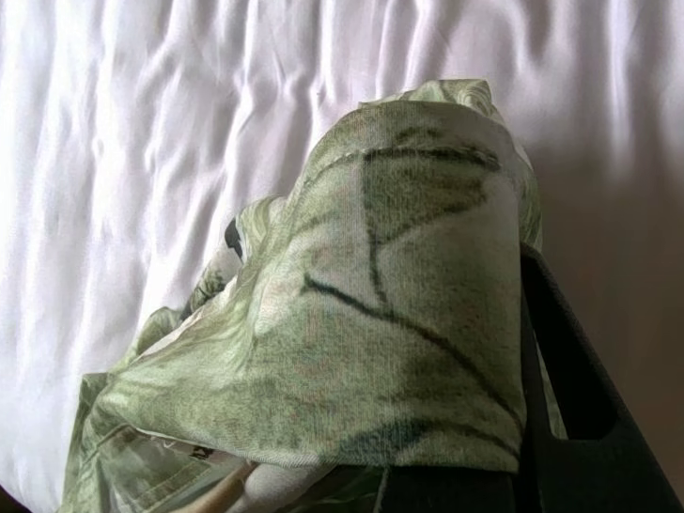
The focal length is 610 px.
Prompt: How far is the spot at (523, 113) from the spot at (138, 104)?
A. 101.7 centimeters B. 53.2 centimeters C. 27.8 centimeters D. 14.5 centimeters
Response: C

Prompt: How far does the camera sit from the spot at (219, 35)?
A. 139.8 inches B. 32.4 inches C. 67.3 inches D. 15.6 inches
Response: D

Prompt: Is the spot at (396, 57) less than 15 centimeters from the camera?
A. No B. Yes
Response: A

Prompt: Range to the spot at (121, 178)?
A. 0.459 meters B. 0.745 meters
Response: A

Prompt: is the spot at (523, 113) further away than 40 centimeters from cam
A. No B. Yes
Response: A

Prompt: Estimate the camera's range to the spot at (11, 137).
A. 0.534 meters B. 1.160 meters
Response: A

